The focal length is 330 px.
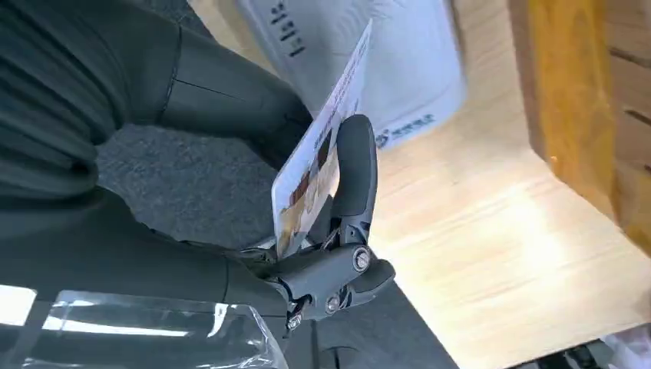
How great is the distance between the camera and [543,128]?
0.656 ft

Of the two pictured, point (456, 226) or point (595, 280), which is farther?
point (595, 280)

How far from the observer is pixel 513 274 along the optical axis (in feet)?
1.124

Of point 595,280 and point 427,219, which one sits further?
point 595,280

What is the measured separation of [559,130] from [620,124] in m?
0.049

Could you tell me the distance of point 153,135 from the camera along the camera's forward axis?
1013 millimetres

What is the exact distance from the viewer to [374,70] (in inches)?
6.56

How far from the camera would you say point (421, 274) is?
0.322 m

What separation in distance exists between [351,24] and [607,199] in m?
0.152

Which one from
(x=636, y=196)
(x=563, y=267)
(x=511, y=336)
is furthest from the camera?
(x=511, y=336)

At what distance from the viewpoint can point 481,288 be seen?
1.154ft

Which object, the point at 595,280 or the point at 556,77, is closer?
the point at 556,77

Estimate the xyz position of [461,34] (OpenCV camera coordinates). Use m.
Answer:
(0.078, -0.087, 0.189)

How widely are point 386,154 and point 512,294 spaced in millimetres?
257

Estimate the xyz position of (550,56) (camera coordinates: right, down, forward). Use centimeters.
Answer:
(10.9, -6.3, 16.0)

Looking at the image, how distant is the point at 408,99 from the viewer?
17.8cm

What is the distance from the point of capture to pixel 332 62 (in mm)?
162

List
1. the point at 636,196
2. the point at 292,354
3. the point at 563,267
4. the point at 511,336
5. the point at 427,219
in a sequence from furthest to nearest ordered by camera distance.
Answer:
the point at 292,354 > the point at 511,336 > the point at 563,267 > the point at 427,219 > the point at 636,196

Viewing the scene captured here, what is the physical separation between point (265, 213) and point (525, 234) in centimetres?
105.5

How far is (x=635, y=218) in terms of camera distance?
0.149m

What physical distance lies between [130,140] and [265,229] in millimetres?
570

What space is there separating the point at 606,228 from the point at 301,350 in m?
1.018

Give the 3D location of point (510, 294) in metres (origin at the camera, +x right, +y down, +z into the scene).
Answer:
(0.205, 0.120, 0.366)
